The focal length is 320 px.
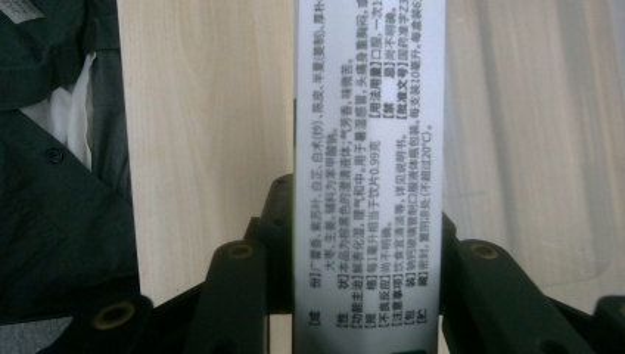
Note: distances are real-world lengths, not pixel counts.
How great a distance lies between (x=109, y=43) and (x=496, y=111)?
392 mm

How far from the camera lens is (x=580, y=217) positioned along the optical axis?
0.900ft

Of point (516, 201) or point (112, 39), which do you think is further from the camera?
point (112, 39)

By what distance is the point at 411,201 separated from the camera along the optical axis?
0.223 ft

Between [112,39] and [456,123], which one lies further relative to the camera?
[112,39]

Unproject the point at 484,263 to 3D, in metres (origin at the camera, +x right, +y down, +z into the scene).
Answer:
(0.037, 0.019, 0.069)

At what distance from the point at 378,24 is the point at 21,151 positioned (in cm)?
38.4

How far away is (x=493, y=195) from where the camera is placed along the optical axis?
271 millimetres

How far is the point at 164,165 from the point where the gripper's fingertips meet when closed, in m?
0.193

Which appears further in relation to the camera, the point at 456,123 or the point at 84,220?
the point at 84,220

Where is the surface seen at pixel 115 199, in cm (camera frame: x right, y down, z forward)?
(-20.4, 2.4, 33.1)

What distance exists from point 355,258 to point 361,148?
0.023 metres

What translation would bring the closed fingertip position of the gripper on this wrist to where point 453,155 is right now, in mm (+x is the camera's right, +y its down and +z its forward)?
(110, -24, 157)

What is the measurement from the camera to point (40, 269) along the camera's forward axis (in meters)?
0.309

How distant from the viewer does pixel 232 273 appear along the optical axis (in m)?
0.066

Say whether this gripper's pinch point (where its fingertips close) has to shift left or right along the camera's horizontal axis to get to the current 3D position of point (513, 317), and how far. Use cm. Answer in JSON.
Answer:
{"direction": "right", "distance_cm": 2.6}

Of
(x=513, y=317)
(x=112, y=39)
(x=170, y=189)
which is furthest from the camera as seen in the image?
(x=112, y=39)

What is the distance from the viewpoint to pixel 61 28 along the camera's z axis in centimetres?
33.1

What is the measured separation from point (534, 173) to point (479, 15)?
5.64 inches

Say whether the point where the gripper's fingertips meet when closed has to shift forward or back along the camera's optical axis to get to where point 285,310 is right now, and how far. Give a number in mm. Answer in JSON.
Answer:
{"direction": "back", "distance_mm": 34}

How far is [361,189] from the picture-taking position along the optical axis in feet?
0.218

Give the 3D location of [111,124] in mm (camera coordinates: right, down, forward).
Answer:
(-213, -55, 339)

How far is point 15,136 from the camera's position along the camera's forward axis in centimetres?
31.0

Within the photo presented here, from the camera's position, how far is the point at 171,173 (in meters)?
0.257

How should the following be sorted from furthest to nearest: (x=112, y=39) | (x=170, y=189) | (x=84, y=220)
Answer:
(x=112, y=39) > (x=84, y=220) > (x=170, y=189)

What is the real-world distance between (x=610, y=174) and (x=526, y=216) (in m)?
0.083
